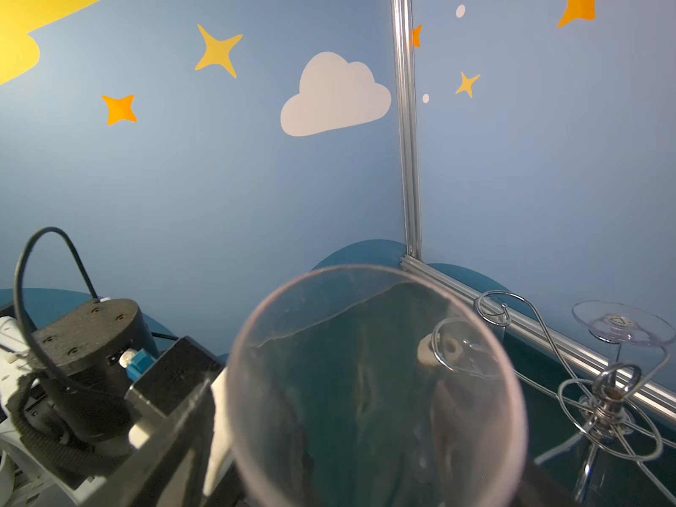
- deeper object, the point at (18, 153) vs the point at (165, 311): point at (165, 311)
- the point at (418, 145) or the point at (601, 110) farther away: point at (418, 145)
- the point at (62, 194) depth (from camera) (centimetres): 47.7
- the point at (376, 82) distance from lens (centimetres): 71.0
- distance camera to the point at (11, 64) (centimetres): 39.4
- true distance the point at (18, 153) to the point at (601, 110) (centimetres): 94.3
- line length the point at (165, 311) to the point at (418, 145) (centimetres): 75.7
